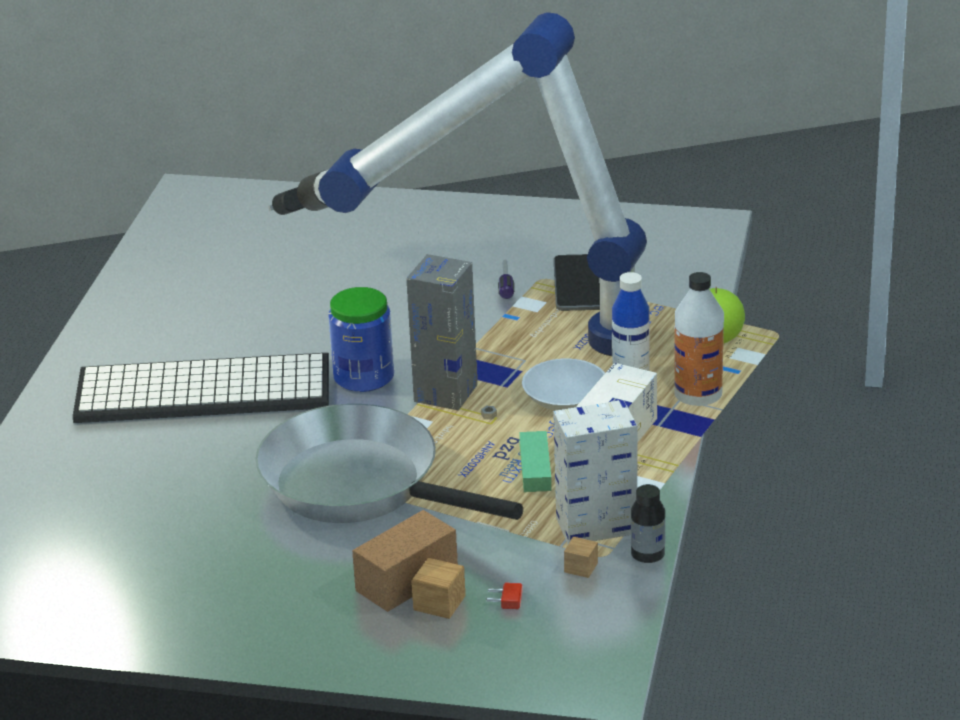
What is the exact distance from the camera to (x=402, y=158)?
334.3 centimetres

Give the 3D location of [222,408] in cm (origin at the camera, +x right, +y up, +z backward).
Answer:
(-36.0, -6.8, -336.7)

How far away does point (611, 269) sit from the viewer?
3392mm

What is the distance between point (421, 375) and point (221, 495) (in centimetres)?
33.9

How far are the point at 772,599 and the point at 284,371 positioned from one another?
4.305 feet

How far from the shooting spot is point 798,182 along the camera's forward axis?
5.716 metres

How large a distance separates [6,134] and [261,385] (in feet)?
7.304

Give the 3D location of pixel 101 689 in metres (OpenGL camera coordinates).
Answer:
(-0.377, -0.328, -2.398)

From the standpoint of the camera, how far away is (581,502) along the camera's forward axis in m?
3.054

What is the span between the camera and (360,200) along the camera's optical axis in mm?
3351

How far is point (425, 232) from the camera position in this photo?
149.40 inches

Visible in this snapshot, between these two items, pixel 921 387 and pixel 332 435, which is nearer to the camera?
pixel 332 435

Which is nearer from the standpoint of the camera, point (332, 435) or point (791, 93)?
point (332, 435)

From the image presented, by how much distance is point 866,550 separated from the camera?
14.729 ft

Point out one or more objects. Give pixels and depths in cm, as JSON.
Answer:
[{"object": "bottle", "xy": [648, 525], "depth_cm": 301.8}, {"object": "block", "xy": [535, 461], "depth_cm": 320.8}]

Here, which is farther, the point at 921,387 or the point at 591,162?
the point at 921,387

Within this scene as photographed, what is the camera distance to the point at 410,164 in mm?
5725

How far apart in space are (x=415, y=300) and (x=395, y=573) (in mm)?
473
